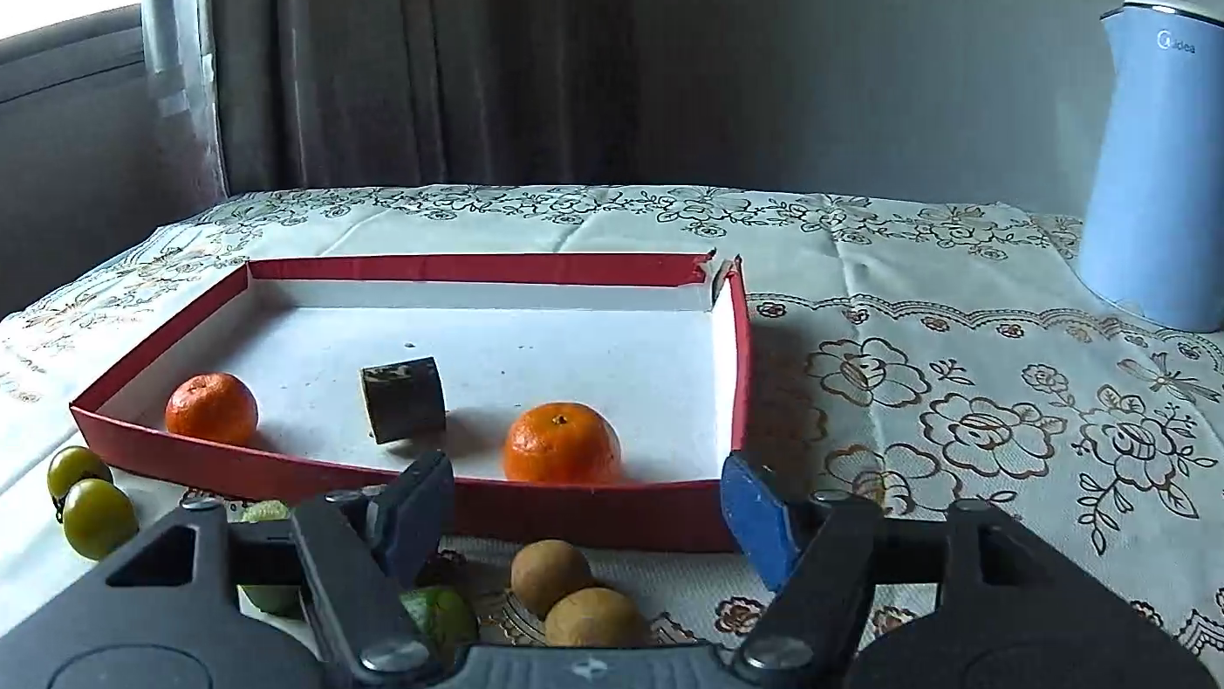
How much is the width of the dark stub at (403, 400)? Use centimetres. 3.4 cm
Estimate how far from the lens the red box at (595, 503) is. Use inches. 8.1 in
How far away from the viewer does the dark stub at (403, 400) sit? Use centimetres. 27.1 cm
